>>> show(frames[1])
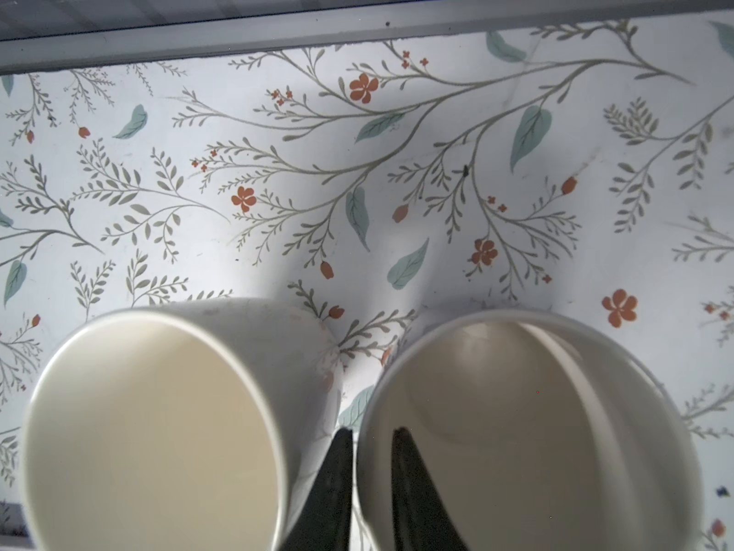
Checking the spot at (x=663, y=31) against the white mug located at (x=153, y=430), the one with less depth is the white mug located at (x=153, y=430).
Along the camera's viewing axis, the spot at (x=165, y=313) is 83 millimeters out.
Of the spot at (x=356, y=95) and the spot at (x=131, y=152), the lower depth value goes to the spot at (x=356, y=95).
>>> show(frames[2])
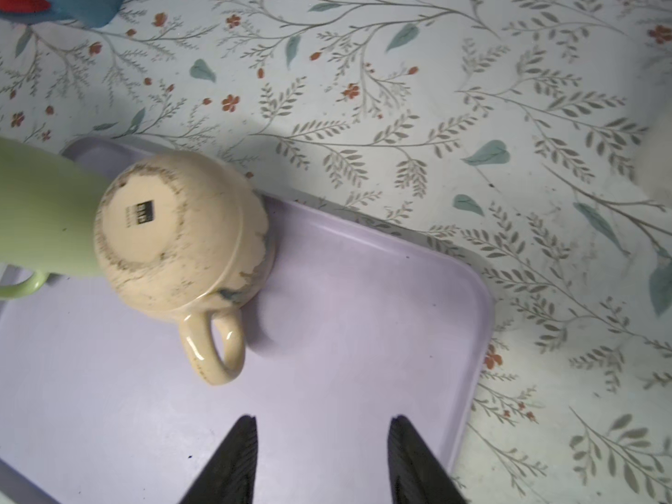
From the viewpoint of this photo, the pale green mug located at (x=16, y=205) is 178 millimeters away.
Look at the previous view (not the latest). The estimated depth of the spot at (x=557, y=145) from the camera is 156 millimeters.
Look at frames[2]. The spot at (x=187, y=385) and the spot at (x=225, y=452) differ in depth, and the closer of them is the spot at (x=225, y=452).
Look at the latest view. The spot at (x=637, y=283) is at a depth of 204 millimeters.
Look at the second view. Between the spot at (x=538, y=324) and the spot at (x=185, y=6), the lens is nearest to the spot at (x=538, y=324).
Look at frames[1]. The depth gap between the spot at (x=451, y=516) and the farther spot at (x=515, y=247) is 45 millimeters.
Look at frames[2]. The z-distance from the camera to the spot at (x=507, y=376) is 203 millimeters.
